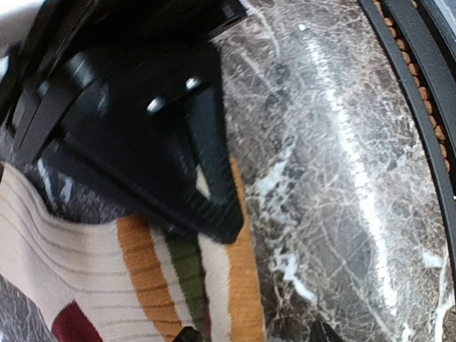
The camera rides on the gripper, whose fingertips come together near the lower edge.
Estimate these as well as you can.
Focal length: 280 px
In the pointing direction, the distance still to close between the jaws and the sock at pixel (115,286) is 3 cm.
Laterally, the sock at pixel (115,286) lies away from the gripper tips by 7 cm to the left.
